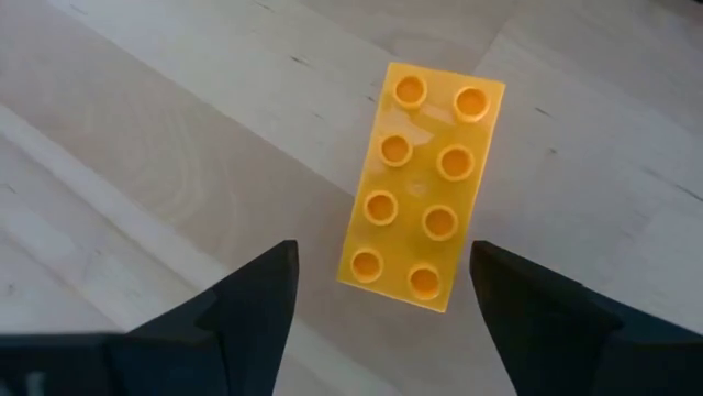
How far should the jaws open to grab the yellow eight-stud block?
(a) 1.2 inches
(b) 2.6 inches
(a)
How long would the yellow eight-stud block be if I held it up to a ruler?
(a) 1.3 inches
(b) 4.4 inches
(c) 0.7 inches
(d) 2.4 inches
(d)
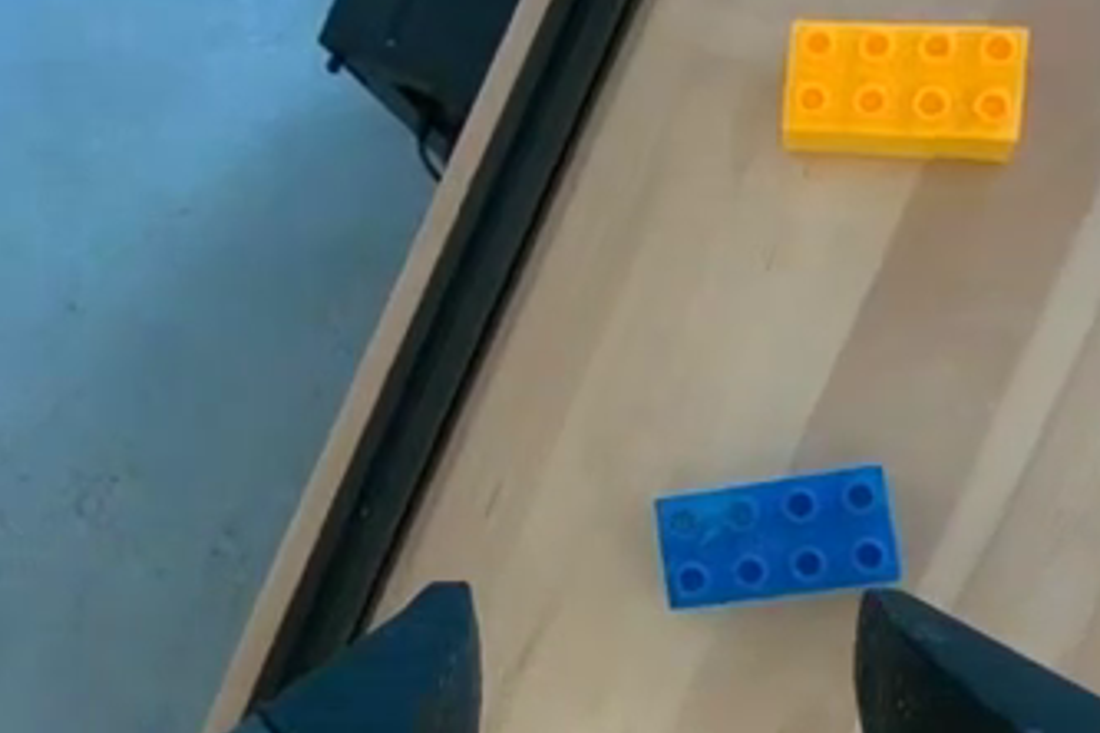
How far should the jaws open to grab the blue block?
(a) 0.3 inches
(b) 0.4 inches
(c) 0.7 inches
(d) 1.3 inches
(d)
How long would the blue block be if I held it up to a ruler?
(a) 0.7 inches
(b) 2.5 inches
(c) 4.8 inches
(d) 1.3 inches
(b)
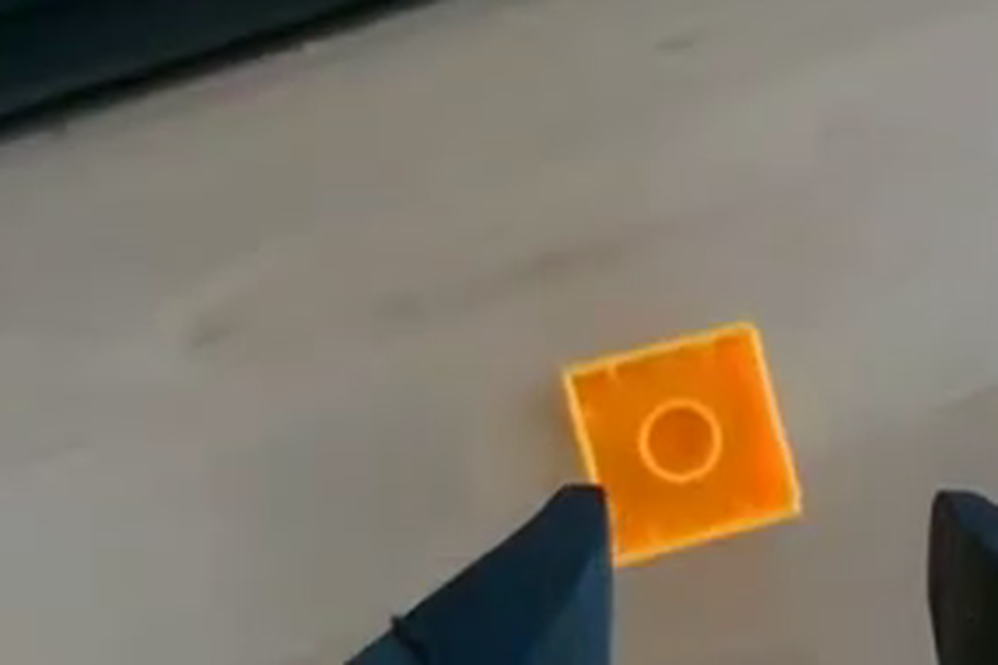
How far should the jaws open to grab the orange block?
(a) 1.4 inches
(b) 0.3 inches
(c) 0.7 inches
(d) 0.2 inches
(a)
